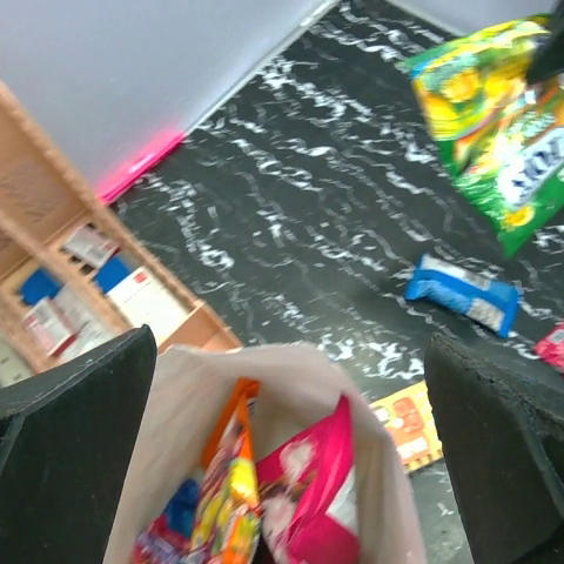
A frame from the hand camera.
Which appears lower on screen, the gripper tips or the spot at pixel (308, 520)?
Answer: In the image, the spot at pixel (308, 520) appears lower than the gripper tips.
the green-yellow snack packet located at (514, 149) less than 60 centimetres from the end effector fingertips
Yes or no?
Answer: yes
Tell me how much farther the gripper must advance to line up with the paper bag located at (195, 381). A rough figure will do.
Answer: About 9 centimetres.
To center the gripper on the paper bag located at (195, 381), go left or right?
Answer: Pretty sure it's left.
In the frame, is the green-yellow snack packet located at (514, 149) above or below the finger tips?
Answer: In the frame, the green-yellow snack packet located at (514, 149) is above the finger tips.
